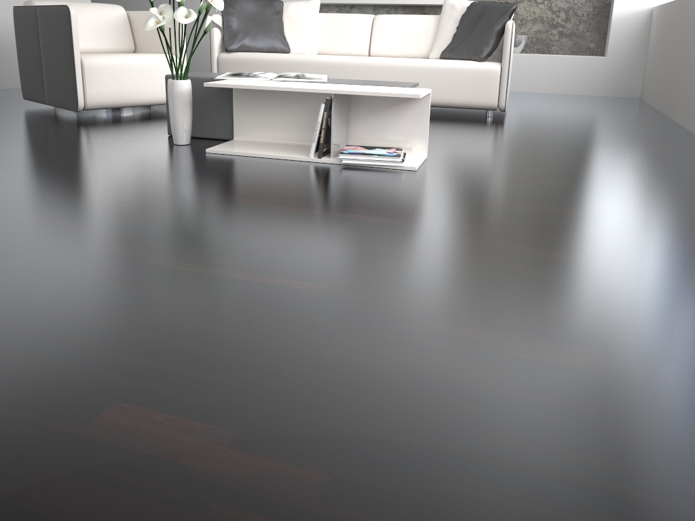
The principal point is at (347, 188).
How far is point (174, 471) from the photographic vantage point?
758mm

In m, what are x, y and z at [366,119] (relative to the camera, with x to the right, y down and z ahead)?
(0.09, -0.32, 2.77)

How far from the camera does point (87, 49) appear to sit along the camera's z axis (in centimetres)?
404

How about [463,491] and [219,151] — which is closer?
[463,491]

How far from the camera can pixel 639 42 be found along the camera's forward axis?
19.2ft

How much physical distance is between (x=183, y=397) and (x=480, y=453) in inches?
17.4

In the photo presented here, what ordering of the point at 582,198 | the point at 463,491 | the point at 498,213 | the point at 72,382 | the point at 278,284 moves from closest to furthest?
the point at 463,491 < the point at 72,382 < the point at 278,284 < the point at 498,213 < the point at 582,198

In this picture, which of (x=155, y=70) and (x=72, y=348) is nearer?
(x=72, y=348)

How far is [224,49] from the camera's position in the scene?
4.68 metres

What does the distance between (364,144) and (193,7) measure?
5.26 meters

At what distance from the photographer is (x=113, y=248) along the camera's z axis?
1514mm

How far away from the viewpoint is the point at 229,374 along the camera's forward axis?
38.4 inches

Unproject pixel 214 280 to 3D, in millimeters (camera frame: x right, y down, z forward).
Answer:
(-299, 205, 1338)

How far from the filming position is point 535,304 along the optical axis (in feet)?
4.13

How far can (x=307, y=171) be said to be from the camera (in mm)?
2404

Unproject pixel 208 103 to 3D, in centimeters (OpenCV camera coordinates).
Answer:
(-70, -43, 302)

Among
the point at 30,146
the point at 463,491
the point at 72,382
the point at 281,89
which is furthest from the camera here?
the point at 30,146

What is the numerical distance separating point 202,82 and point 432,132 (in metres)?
1.33

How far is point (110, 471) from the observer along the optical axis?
2.48 feet

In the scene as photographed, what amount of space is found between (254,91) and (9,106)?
2.23 metres

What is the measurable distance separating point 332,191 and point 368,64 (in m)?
2.34

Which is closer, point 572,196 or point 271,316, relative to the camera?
point 271,316

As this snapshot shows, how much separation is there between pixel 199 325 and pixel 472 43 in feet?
11.6
